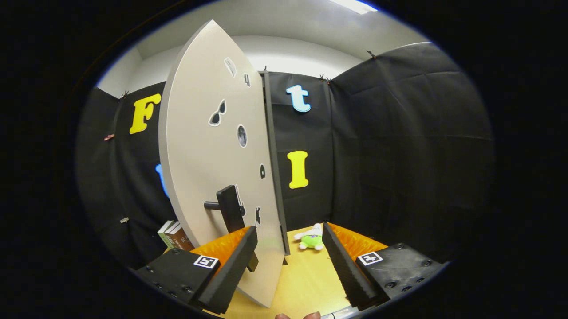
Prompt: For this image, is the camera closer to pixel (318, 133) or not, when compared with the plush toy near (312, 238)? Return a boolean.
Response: false

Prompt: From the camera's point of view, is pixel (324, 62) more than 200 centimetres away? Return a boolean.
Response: false

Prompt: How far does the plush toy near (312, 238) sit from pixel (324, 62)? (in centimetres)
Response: 183.4

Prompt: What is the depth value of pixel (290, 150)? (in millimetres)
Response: 1145

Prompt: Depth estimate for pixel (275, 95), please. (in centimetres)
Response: 102.3

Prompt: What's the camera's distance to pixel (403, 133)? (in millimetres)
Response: 598

